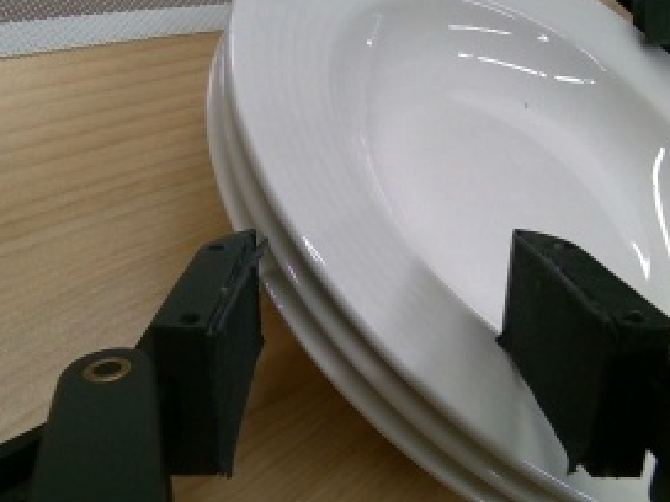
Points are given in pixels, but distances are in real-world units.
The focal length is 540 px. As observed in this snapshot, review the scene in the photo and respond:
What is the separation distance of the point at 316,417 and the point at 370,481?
0.066 feet

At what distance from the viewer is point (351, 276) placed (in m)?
0.090

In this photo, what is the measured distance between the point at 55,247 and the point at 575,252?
117 mm

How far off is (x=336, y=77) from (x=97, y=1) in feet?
0.345

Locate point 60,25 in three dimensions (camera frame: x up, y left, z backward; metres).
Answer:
(0.073, 0.089, -0.172)

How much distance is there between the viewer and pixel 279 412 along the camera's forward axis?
132 millimetres

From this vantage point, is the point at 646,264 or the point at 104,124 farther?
the point at 646,264

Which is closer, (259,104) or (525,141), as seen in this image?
(259,104)

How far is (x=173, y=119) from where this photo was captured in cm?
16.9

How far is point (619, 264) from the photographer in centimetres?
18.5

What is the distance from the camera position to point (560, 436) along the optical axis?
0.080m

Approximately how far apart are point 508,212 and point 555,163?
38mm

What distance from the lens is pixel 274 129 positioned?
0.100m

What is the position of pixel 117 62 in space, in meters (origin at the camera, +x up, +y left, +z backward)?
(0.061, 0.071, -0.173)

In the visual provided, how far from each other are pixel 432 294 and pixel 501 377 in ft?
0.061

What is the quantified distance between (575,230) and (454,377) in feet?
0.393

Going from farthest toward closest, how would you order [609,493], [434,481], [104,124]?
1. [104,124]
2. [434,481]
3. [609,493]

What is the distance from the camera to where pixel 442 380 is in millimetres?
87

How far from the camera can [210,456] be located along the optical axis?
0.073 meters

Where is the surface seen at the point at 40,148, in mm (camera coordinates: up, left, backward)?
(28, 80, -145)

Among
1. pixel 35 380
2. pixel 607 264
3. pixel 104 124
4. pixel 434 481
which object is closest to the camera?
pixel 35 380

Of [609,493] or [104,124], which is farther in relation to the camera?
[104,124]

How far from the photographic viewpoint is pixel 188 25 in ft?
0.645
